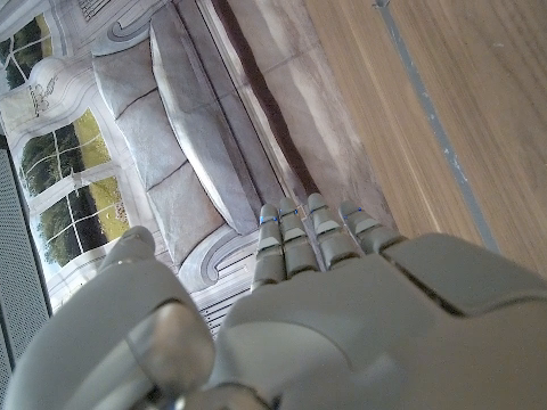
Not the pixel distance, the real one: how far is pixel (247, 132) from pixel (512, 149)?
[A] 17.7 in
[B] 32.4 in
A

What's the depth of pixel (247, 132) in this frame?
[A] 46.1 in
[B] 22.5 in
B

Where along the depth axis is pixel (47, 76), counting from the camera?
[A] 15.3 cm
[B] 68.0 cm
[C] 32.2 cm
B

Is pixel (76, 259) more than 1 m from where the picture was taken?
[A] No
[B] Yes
A

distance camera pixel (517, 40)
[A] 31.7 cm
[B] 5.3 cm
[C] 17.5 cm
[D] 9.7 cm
C

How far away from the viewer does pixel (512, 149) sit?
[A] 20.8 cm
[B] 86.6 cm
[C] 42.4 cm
A

